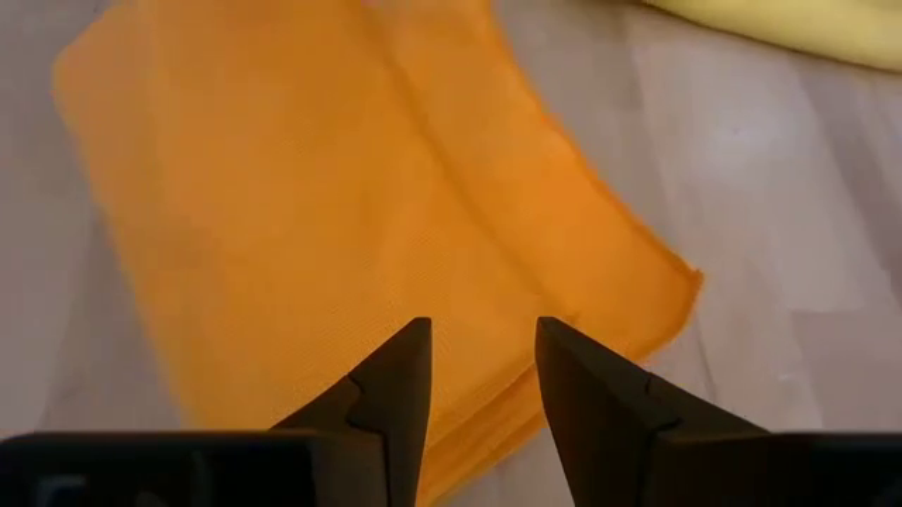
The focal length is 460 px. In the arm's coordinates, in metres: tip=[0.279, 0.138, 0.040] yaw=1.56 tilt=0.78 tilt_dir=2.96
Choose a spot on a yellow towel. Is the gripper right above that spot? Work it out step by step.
Yellow towel: at (346, 185)
Going straight down, the gripper lands at: (452, 372)
Error right in the picture ≈ -0.043 m
Error up in the picture ≈ 0.073 m
Picture right, in the arm's axes = (cos(yaw), sin(yaw)) = (cos(1.56), sin(1.56)) = (0.011, 1.000)
Picture up, in the arm's axes = (-sin(yaw), cos(yaw)) = (-1.000, 0.011)
Move = error right × picture right + error up × picture up = -0.043 × (0.011, 1.000) + 0.073 × (-1.000, 0.011) = (-0.073, -0.042) m
New position = tip + move = (0.279, 0.138) + (-0.073, -0.042) = (0.206, 0.096) m
Length of the move = √((-0.073)² + (-0.042)²) = 0.084 m
Lined up (within 0.02 m)? 0.084 ≥ 0.02, so no
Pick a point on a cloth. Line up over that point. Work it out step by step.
Cloth: at (847, 30)
Going straight down, the gripper lands at: (452, 372)
Error right in the picture ≈ 0.240 m
Error up in the picture ≈ 0.209 m
Picture right, in the arm's axes = (cos(yaw), sin(yaw)) = (cos(1.56), sin(1.56)) = (0.011, 1.000)
Picture up, in the arm's axes = (-sin(yaw), cos(yaw)) = (-1.000, 0.011)
Move = error right × picture right + error up × picture up = 0.240 × (0.011, 1.000) + 0.209 × (-1.000, 0.011) = (-0.206, 0.242) m
New position = tip + move = (0.279, 0.138) + (-0.206, 0.242) = (0.073, 0.380) m
Length of the move = √((-0.206)² + 0.242²) = 0.318 m
Lined up before the move (within 0.02 m)? 0.318 ≥ 0.02, so no
